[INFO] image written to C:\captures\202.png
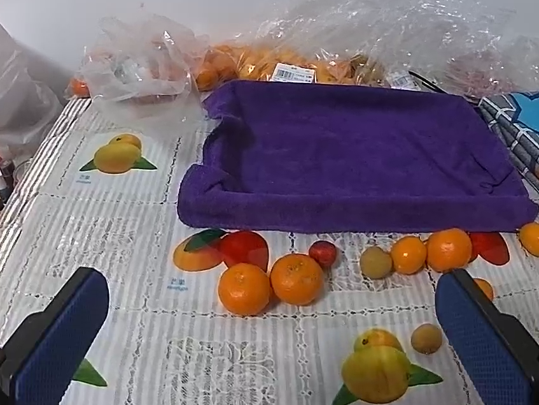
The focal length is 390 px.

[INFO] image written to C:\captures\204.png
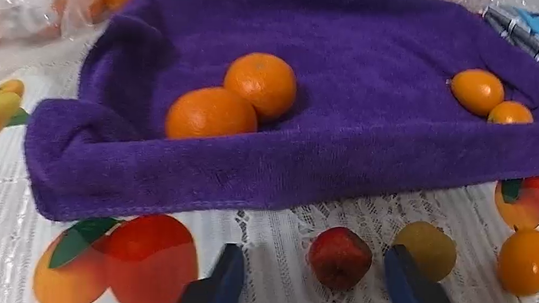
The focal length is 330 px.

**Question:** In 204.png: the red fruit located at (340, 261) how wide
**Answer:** The red fruit located at (340, 261): about 2.4 cm.

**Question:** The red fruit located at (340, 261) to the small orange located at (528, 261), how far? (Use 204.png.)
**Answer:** That's roughly 8.8 cm.

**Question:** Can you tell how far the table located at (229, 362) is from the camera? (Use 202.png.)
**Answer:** Close to 25.4 cm.

